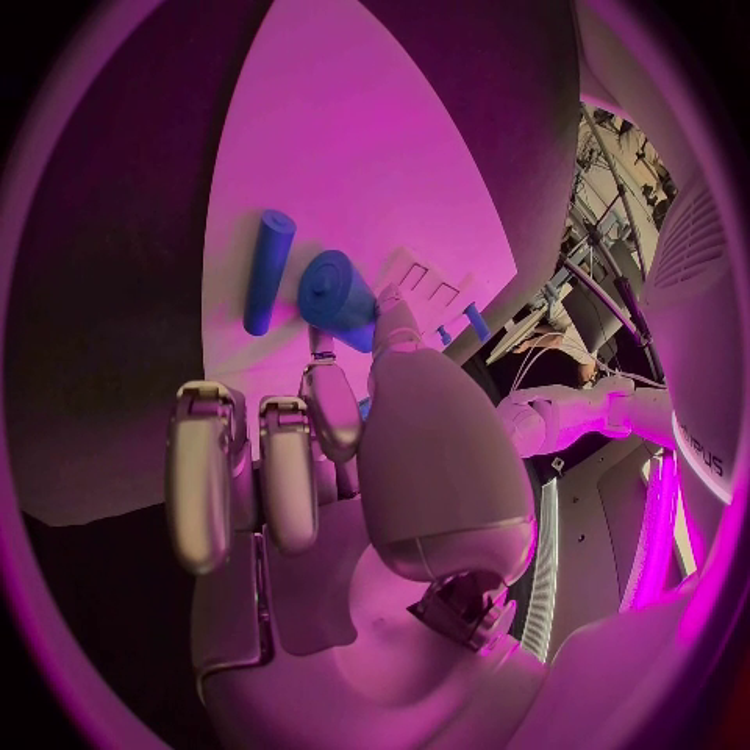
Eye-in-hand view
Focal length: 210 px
The maximum extent of the blue cylinder near (x=269, y=271) is roughly 0.05 m.
The distance from the camera to the blue cylinder near (x=269, y=271) comes out to 0.08 m.
